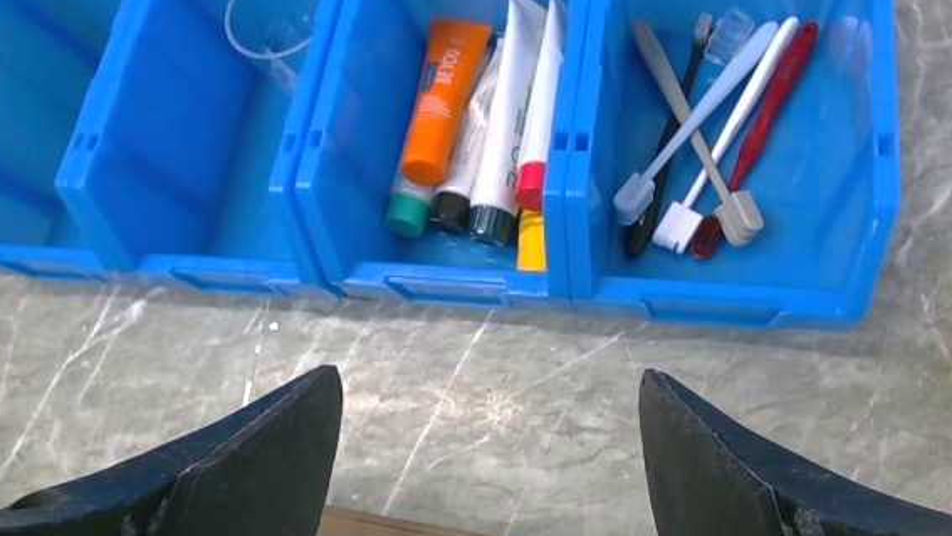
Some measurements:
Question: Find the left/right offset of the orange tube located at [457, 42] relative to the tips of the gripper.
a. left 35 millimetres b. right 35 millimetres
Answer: a

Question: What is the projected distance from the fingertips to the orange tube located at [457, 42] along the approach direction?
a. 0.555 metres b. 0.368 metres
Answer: b

